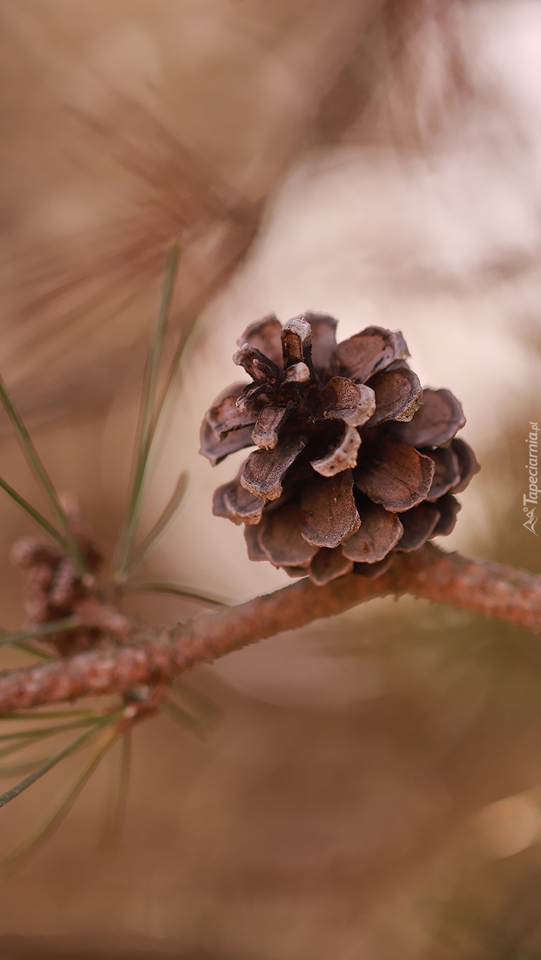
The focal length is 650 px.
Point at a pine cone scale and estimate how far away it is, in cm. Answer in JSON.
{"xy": [395, 475], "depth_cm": 9.4}
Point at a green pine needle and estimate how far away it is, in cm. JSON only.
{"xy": [146, 413], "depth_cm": 11.5}
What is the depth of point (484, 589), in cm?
9.9
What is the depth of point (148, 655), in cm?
10.5
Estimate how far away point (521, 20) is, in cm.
16.5
